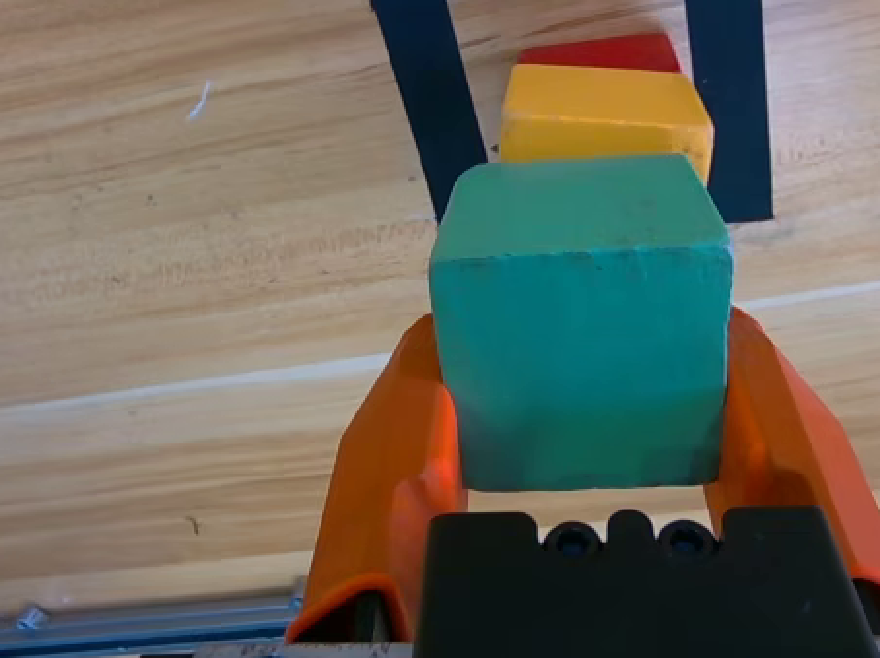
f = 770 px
I need the width of the green cube near (579, 315). Measure in inches. Tell me briefly. Roughly 1.6 inches.
What depth does the camera see the green cube near (579, 315) at? Measure in inches. Tell me briefly. About 4.1 inches from the camera.
